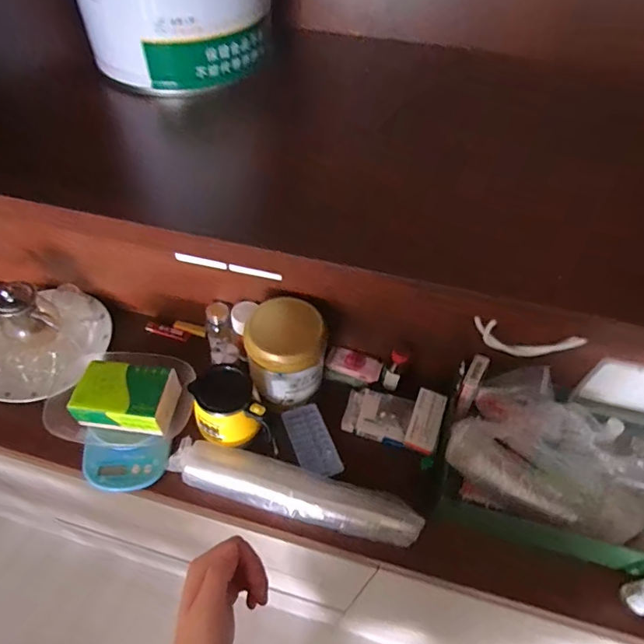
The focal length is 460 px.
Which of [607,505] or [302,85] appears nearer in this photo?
[302,85]

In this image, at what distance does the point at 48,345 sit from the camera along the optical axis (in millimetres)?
765

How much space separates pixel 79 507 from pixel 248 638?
0.617 metres

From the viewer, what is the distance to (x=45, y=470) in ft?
3.931

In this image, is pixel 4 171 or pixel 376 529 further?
pixel 376 529

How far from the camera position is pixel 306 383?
725mm

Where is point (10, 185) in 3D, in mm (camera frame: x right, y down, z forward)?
(-297, -128, 436)

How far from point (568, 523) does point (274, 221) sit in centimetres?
57.3

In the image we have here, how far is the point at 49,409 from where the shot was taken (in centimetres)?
67.6

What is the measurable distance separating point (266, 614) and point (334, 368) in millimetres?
819

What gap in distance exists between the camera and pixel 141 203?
0.540m

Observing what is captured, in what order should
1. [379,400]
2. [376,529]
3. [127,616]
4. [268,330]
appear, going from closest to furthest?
1. [376,529]
2. [268,330]
3. [379,400]
4. [127,616]

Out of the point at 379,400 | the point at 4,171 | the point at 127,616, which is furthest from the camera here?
the point at 127,616

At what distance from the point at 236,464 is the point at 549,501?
1.448 feet

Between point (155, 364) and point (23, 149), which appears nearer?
point (23, 149)

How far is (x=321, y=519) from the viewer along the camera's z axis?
2.020ft

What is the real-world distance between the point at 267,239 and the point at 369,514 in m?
0.398

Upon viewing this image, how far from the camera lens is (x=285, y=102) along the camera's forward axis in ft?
1.611

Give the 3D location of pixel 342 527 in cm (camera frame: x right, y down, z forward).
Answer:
(2.8, 29.1, 62.1)

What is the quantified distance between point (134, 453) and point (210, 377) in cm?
18.0

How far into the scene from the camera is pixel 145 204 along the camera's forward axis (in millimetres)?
540

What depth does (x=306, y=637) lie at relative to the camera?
118.9 cm

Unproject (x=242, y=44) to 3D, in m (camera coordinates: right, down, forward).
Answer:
(-0.064, -0.213, 0.383)
